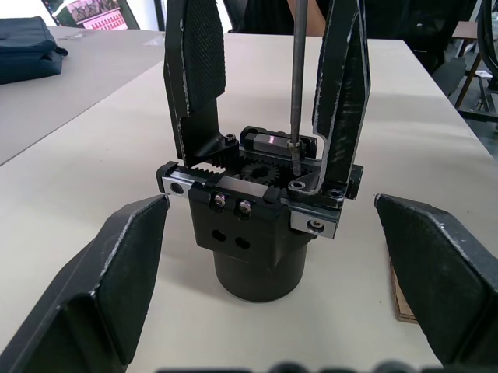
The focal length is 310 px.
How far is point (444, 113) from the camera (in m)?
0.315
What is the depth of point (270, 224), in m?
0.104
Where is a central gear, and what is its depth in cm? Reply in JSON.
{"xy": [265, 174], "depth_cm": 13.3}
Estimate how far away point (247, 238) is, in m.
0.114
